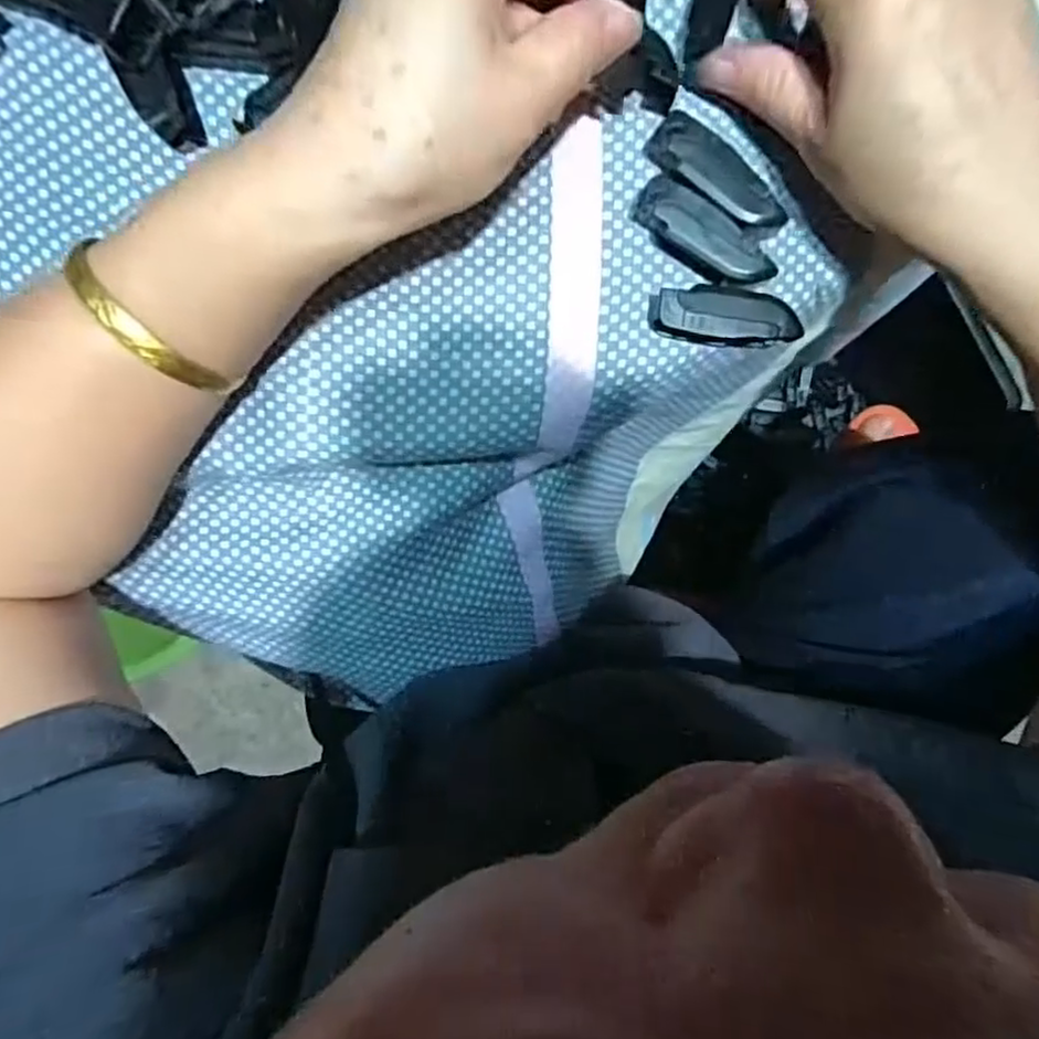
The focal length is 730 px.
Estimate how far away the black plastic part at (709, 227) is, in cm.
26.6
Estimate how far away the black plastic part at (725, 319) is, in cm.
27.1
